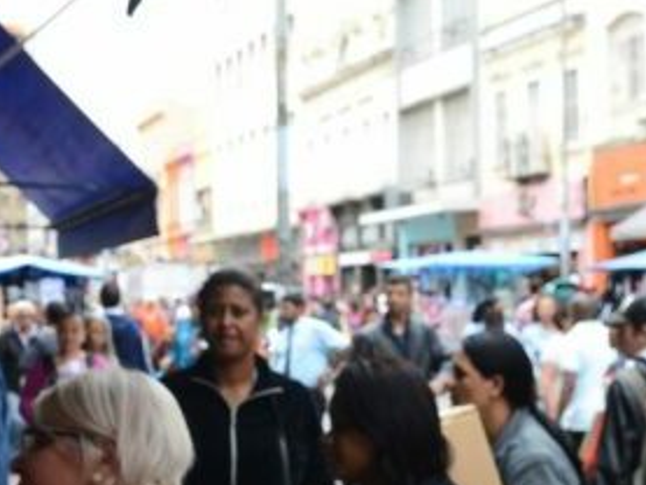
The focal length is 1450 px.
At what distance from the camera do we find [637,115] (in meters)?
31.4

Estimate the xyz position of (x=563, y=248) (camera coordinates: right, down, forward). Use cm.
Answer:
(462, 13, 2892)

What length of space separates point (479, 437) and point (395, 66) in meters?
41.4

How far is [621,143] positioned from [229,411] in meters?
28.0

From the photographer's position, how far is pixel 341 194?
165 feet

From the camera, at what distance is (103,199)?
35.3 ft

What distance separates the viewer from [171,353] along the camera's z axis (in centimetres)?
2356

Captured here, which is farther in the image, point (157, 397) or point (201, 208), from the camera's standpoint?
point (201, 208)

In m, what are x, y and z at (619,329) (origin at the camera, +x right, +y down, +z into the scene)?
(1.74, 0.52, 8.81)

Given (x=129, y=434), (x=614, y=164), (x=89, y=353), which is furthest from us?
(x=614, y=164)

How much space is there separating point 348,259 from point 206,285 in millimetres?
42824

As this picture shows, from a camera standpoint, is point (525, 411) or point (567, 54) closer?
point (525, 411)

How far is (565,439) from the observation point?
5.05 metres

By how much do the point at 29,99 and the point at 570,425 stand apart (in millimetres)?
4745

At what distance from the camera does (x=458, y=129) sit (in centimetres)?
4133

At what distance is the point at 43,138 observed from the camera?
10.4 m

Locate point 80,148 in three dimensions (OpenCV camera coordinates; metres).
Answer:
(-1.70, -0.67, 10.10)

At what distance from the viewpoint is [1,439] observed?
6235 mm

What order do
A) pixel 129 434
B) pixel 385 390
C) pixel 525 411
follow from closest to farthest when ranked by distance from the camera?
pixel 129 434, pixel 385 390, pixel 525 411

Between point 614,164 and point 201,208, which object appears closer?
point 614,164

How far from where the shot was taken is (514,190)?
1454 inches

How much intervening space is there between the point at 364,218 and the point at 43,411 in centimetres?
4325

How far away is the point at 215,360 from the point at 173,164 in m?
71.7
